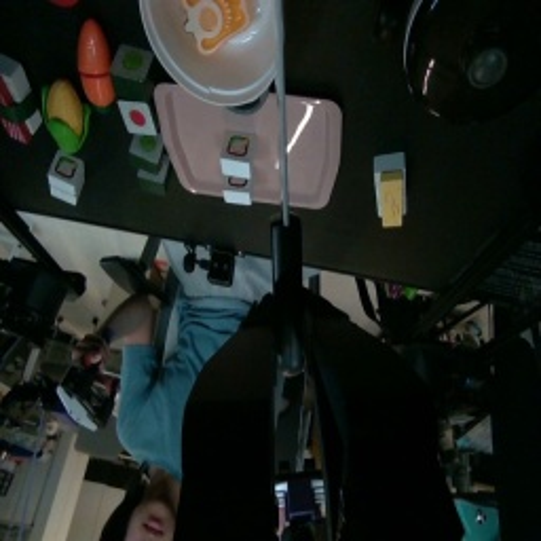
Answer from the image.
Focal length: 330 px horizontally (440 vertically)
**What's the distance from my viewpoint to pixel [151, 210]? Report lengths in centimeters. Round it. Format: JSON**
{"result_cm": 57}

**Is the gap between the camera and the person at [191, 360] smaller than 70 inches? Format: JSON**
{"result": true}

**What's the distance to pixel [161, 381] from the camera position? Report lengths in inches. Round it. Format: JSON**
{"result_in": 40}

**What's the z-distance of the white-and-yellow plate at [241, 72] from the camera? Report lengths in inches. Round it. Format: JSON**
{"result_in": 12}

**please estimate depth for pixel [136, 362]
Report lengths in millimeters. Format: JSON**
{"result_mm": 989}

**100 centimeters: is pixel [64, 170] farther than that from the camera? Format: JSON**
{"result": false}

